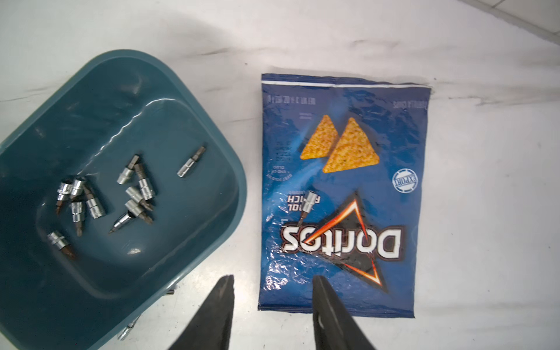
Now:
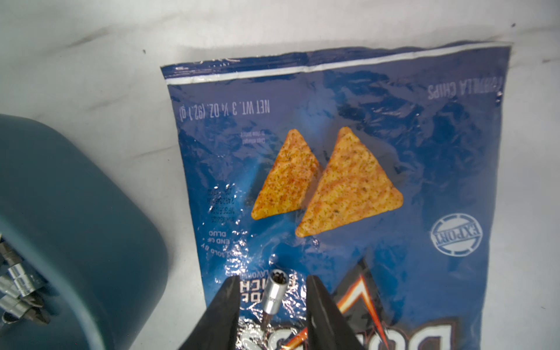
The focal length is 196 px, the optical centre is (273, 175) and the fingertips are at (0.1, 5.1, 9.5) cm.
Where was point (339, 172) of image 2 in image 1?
[347, 140]
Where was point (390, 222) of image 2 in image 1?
[372, 171]
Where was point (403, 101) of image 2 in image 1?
[381, 108]
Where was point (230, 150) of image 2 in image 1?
[292, 121]
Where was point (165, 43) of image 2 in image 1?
[259, 61]
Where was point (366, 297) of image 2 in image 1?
[357, 210]
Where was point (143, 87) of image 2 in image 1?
[241, 83]
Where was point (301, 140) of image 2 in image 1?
[329, 120]
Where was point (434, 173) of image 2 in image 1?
[395, 147]
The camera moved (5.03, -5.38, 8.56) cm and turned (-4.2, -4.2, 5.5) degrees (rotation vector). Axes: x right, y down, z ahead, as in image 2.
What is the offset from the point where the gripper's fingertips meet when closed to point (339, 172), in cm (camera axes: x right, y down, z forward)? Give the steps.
Match in image 1: (347, 140)
Lens distortion: small
With the camera's turn undone = (347, 140) rotated by (4.2, 4.2, -5.5) degrees = (361, 116)
Shift in y = 116 - 172 = -56 px
Pixels from centre = 116 - 175 = -59 px
Depth = (focal length * move down - pixels from centre * move ahead) / shift = (196 * (-5.38) - (-59) * 8.56) / (-56) = (-1054.48 - (-505.04)) / (-56) = -549.44 / (-56) = 9.8 cm
Right of the camera = (x - centre x) * depth / focal length = (339 - 273) * 9.8 / 196 = 3.3 cm
Down from the camera = (y - centre y) * depth / focal length = (172 - 175) * 9.8 / 196 = -0.2 cm
From the fingertips = (right, down, depth) - fingertips = (3.3, -0.2, 9.8) - (0.1, 5.1, 9.5) = (3.2, -5.3, 0.3) cm
Between the fingers? no
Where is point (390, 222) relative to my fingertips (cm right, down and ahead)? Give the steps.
Match in image 1: (372, 171)
Lens distortion: small
With the camera's turn undone = (372, 171) rotated by (4.2, 4.2, -5.5) degrees = (390, 145)
Shift in y = 145 - 222 = -77 px
Pixels from centre = 145 - 175 = -30 px
Depth = (focal length * move down - pixels from centre * move ahead) / shift = (196 * (-5.38) - (-30) * 8.56) / (-77) = (-1054.48 - (-256.8)) / (-77) = -797.68 / (-77) = 10.4 cm
Right of the camera = (x - centre x) * depth / focal length = (390 - 273) * 10.4 / 196 = 6.2 cm
Down from the camera = (y - centre y) * depth / focal length = (222 - 175) * 10.4 / 196 = 2.5 cm
From the fingertips = (right, down, depth) - fingertips = (6.2, 2.5, 10.4) - (0.1, 5.1, 9.5) = (6.1, -2.6, 0.9) cm
Between the fingers? no
